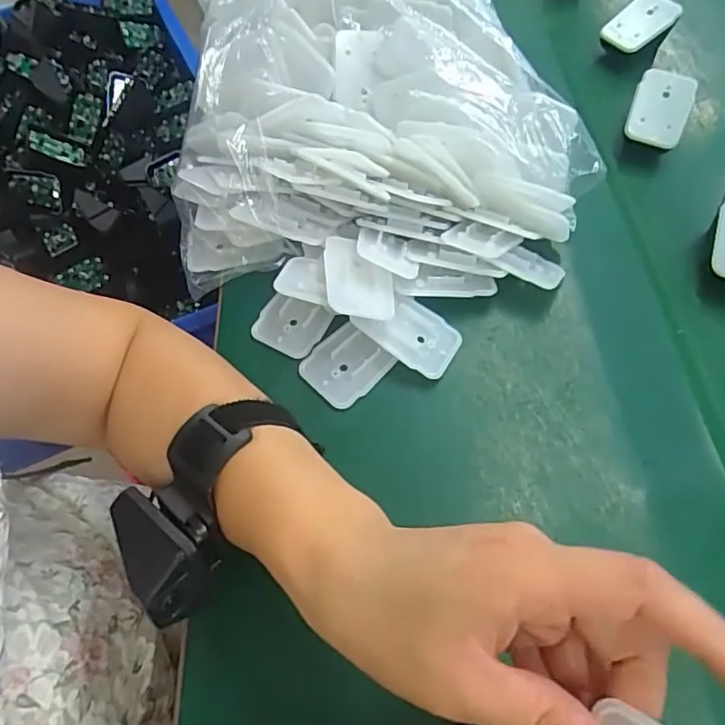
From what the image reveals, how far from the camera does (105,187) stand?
2.044 feet

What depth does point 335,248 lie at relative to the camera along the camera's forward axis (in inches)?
14.32

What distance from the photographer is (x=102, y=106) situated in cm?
61.0

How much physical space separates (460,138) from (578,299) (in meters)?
0.134

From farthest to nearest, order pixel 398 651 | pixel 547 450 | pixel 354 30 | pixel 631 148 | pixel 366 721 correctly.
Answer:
pixel 631 148
pixel 354 30
pixel 547 450
pixel 366 721
pixel 398 651

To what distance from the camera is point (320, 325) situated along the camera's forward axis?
0.373 m

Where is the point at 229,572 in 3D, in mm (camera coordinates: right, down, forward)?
(-62, 97, 276)

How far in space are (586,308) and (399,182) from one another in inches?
5.97

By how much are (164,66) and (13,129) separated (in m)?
0.190

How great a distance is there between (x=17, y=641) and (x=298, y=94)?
0.368 meters

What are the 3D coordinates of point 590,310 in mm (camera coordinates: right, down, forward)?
(152, -36, 373)

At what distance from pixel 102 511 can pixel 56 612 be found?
0.358 feet

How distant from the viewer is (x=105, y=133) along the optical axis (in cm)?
59.9

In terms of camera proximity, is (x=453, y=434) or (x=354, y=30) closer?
(x=453, y=434)

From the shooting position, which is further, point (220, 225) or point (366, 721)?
point (220, 225)

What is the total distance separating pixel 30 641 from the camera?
316 mm

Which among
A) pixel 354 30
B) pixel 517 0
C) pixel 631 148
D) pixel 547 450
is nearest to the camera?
pixel 547 450

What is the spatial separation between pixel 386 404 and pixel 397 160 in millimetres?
163

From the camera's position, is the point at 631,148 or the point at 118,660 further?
the point at 631,148

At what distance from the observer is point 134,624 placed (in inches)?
14.96

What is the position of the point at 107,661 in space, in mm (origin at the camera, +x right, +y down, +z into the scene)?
(-149, 172, 348)

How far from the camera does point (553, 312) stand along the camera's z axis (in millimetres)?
373

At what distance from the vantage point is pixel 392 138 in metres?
0.365
